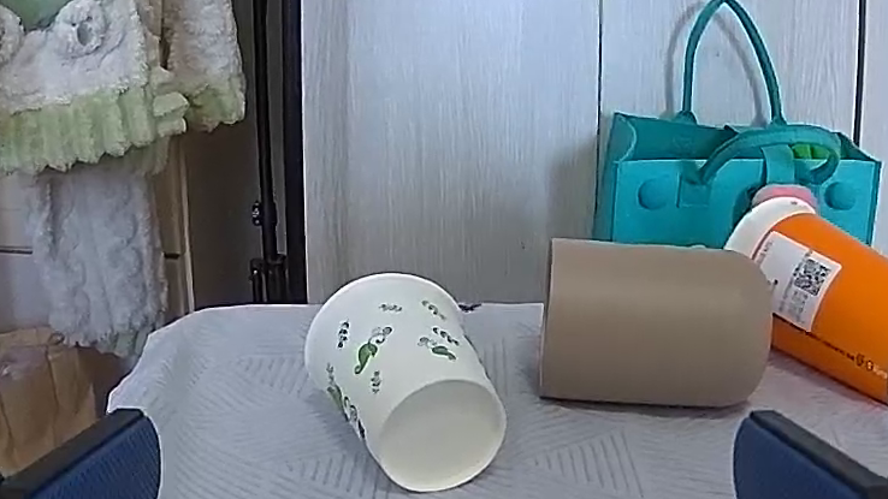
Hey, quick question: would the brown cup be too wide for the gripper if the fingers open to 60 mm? yes
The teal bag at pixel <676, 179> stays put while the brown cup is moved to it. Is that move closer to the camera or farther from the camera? farther
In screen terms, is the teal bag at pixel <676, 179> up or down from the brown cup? up
